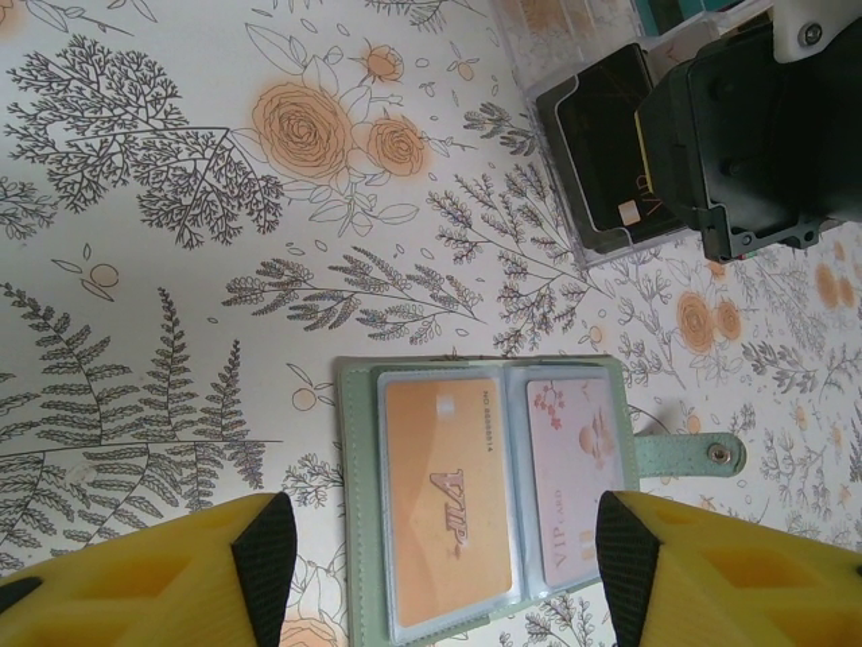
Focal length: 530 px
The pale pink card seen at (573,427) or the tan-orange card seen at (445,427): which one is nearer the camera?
The tan-orange card.
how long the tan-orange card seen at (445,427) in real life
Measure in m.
0.086 m.
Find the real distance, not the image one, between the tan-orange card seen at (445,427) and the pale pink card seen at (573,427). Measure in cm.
7.1 cm.
